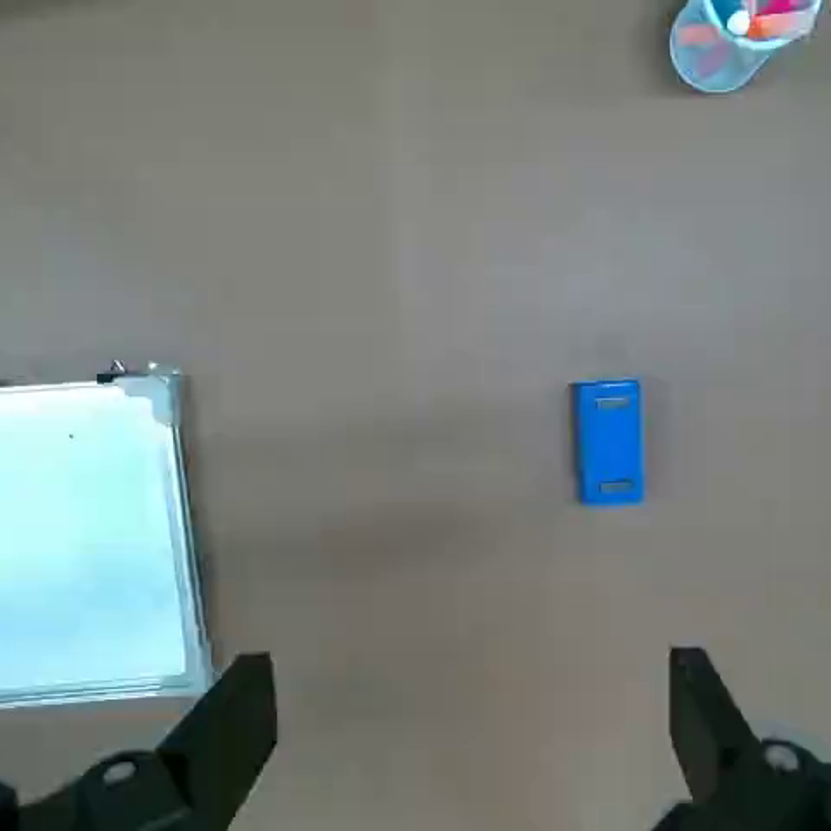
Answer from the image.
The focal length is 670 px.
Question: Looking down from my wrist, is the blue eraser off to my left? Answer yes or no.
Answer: No

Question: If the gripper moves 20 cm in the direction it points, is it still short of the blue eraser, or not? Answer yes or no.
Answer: Yes

